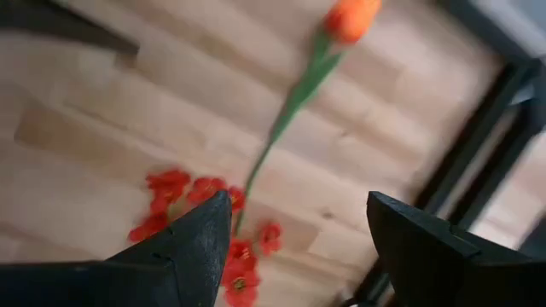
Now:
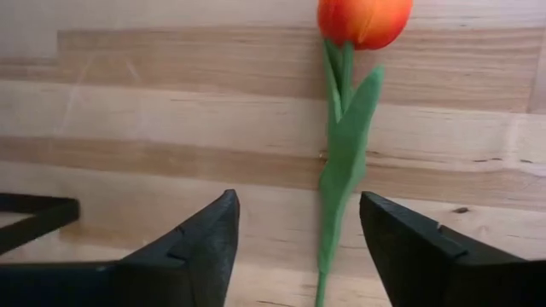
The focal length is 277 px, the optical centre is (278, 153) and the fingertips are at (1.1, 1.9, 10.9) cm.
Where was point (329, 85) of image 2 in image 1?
[315, 49]
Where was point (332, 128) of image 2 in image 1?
[309, 68]
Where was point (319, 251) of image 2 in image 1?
[273, 131]
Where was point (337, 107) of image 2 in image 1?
[316, 60]
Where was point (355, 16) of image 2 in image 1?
[347, 25]
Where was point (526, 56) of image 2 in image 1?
[393, 76]
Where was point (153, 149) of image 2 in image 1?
[209, 36]
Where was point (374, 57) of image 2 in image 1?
[341, 47]
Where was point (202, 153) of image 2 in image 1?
[236, 51]
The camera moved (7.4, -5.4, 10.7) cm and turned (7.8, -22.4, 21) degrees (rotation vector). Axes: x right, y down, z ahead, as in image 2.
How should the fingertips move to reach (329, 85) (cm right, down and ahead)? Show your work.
Match in image 1: (315, 49)
Lens distortion: small
Without the rotation = (315, 49) rotated by (-7.8, 22.4, -21) degrees = (392, 54)
Parallax in x = 392 − 329 = 63 px
Pixels from centre = 392 − 278 = 114 px
Depth = (focal length × move right − pixels from centre × move ahead) / parallax = (277 × 7.4 − 114 × 10.7) / 63 = (2049.8 − 1219.8) / 63 = 830 / 63 = 13.2 cm
Right of the camera = (x − centre x) × depth / focal length = (329 − 278) × 13.2 / 277 = 2.4 cm
Down from the camera = (y − centre y) × depth / focal length = (85 − 153) × 13.2 / 277 = -3.2 cm
From the fingertips = (right, down, depth) − fingertips = (2.4, -3.2, 13.2) − (1.1, 1.9, 10.9) = (1.3, -5.1, 2.3) cm
Between the fingers? no
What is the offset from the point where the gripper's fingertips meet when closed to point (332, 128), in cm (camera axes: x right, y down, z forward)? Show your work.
Match in image 1: (309, 68)
Lens distortion: small
Without the rotation = (309, 68) rotated by (-7.8, 22.4, -21) degrees = (394, 74)
Parallax in x = 394 − 332 = 62 px
Pixels from centre = 394 − 278 = 116 px
Depth = (focal length × move right − pixels from centre × move ahead) / parallax = (277 × 7.4 − 116 × 10.7) / 62 = (2049.8 − 1241.2) / 62 = 808.6 / 62 = 13.0 cm
Right of the camera = (x − centre x) × depth / focal length = (332 − 278) × 13.0 / 277 = 2.5 cm
Down from the camera = (y − centre y) × depth / focal length = (128 − 153) × 13.0 / 277 = -1.2 cm
From the fingertips = (right, down, depth) − fingertips = (2.5, -1.2, 13.0) − (1.1, 1.9, 10.9) = (1.4, -3.1, 2.1) cm
Between the fingers? no
